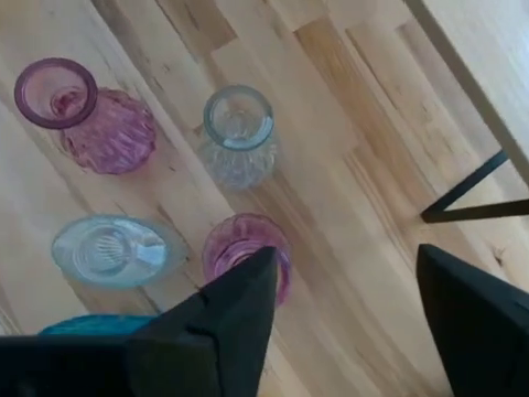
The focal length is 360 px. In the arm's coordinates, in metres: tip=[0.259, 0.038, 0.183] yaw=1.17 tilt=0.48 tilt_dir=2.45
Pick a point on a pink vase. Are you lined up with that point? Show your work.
Pink vase: pixel (103, 120)
Going straight down, the gripper lands at: (291, 243)
Offset right in the picture ≈ -0.122 m
Offset up in the picture ≈ 0.075 m
Picture right, in the arm's axes = (cos(yaw), sin(yaw)) = (cos(1.17), sin(1.17)) = (0.390, 0.921)
Picture up, in the arm's axes = (-sin(yaw), cos(yaw)) = (-0.921, 0.390)
Move = offset right × picture right + offset up × picture up = -0.122 × (0.390, 0.921) + 0.075 × (-0.921, 0.390) = (-0.117, -0.083) m
New position = tip + move = (0.259, 0.038) + (-0.117, -0.083) = (0.142, -0.045) m
Length of the move = √((-0.117)² + (-0.083)²) = 0.143 m
Lined up (within 0.02 m)? 0.143 ≥ 0.02, so no
